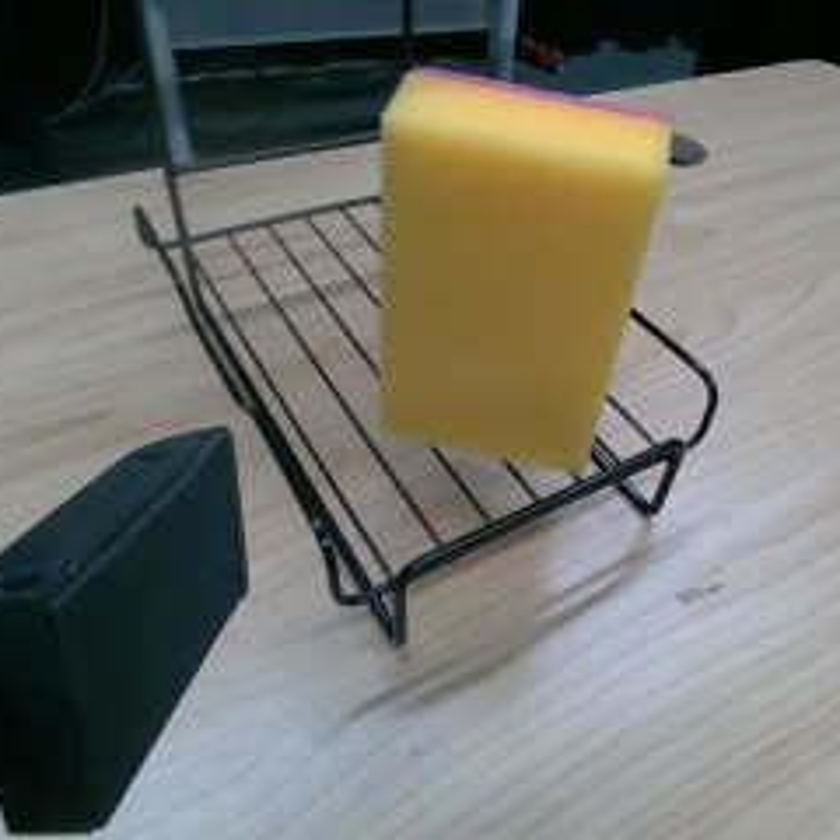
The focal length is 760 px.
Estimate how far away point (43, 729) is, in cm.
6.2
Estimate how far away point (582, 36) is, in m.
1.91
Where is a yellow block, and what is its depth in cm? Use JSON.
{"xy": [526, 169], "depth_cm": 18.1}
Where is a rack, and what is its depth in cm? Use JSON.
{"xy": [404, 498], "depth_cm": 28.1}
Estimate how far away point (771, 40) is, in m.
0.99
